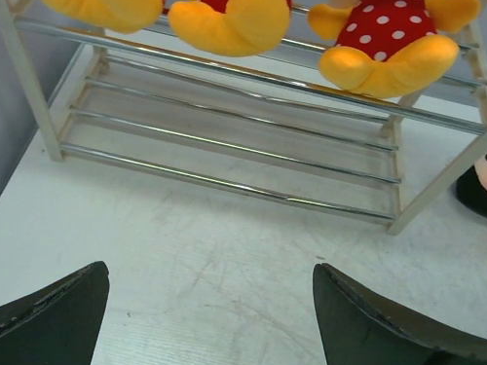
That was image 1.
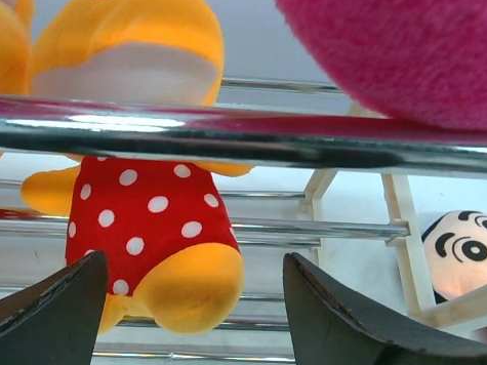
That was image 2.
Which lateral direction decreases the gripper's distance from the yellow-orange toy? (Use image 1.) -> left
